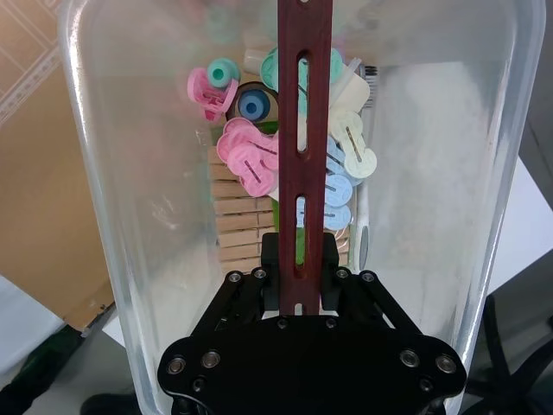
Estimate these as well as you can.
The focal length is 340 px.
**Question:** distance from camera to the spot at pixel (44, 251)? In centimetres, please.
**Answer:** Estimated at 40.7 cm.

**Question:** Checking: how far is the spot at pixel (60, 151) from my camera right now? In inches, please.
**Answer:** Estimated at 14.6 in.

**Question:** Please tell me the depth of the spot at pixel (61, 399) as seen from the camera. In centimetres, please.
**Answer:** The spot at pixel (61, 399) sits about 110.4 cm away.

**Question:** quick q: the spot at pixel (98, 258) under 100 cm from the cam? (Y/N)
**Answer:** Y

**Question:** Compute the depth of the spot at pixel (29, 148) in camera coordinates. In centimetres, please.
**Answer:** About 36.7 cm.

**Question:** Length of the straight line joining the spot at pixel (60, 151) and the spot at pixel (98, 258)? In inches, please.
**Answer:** 5.3 in

